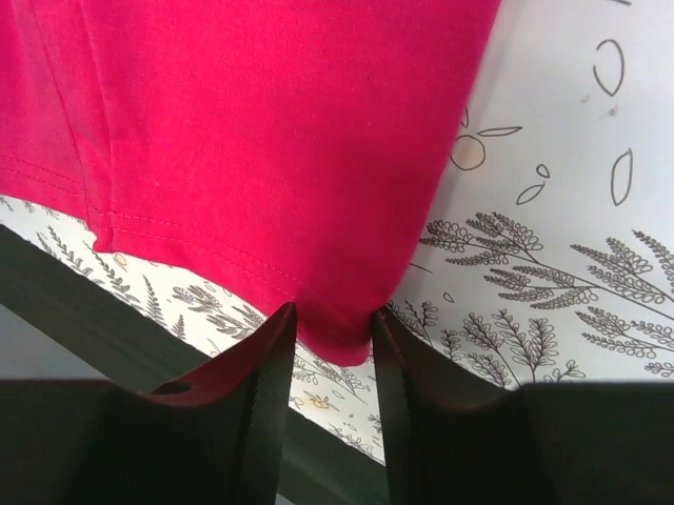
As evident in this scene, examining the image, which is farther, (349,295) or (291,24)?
(349,295)

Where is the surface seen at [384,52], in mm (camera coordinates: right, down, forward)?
(11, -48, 97)

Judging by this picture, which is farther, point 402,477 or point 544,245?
point 544,245

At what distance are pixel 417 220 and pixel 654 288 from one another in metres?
0.06

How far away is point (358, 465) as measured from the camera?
0.732 feet

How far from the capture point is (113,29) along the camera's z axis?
0.12 m

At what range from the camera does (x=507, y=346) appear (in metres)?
0.13

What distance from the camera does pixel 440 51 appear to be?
0.305ft

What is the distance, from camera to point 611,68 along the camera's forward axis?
3.26 inches

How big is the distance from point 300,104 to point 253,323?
0.11 meters

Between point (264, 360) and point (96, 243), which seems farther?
point (96, 243)

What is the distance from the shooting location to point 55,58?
0.14 meters

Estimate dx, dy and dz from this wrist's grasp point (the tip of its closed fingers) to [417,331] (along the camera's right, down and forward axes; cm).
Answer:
(3.0, 0.8, -0.1)

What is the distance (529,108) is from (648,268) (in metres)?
0.05

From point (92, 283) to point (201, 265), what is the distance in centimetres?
12.8

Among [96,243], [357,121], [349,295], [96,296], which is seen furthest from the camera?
[96,296]

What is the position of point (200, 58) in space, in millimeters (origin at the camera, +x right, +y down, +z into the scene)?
(-39, -57, 118)

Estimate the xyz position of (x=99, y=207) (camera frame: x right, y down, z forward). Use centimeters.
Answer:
(-9.6, -2.0, 16.5)

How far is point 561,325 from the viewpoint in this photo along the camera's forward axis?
120 millimetres

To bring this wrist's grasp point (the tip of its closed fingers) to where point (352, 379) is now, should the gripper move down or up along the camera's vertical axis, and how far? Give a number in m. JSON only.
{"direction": "down", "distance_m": 0.035}

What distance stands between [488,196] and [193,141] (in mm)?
94

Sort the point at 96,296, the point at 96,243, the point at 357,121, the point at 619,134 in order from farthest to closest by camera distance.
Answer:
the point at 96,296
the point at 96,243
the point at 357,121
the point at 619,134

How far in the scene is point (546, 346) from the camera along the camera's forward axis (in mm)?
127

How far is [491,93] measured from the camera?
9.5cm

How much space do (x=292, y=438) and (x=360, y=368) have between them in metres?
0.08

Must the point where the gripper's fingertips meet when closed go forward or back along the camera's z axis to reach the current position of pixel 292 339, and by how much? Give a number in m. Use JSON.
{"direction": "back", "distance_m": 0.044}

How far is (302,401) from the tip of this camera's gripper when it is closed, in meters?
0.09
